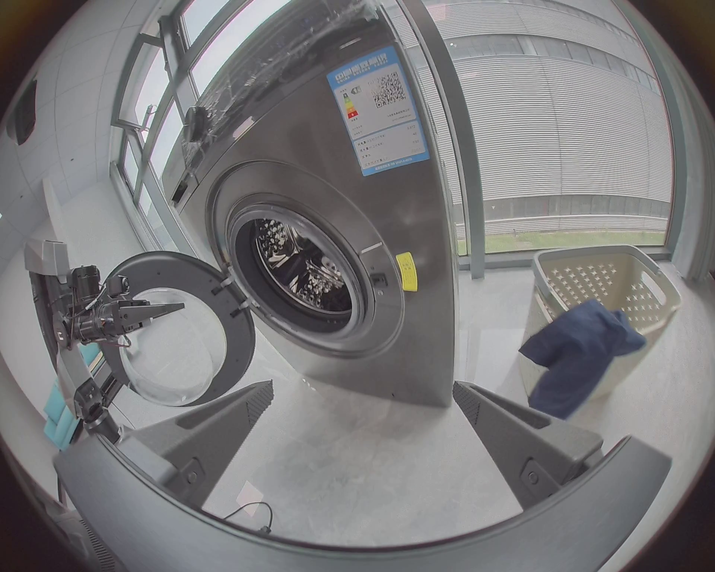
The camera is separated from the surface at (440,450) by 384mm.
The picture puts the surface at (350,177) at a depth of 186mm.
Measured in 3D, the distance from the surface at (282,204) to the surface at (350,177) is 119mm.
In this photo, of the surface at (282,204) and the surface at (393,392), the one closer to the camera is the surface at (282,204).
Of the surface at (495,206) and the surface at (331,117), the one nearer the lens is the surface at (331,117).
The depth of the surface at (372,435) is 479mm.
